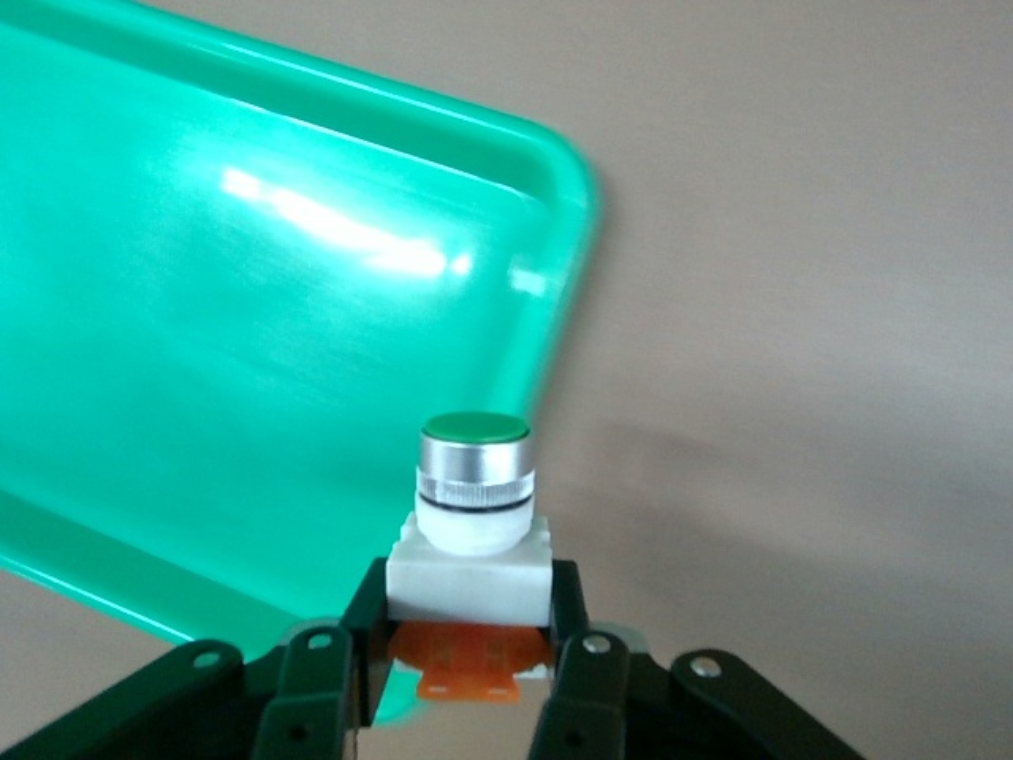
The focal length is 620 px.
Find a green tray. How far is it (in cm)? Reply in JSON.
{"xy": [276, 257], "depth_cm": 26.4}
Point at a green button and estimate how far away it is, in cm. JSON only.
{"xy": [462, 426], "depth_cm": 14.3}
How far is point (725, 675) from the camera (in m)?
0.11
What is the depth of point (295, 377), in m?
0.27
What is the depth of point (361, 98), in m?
0.23
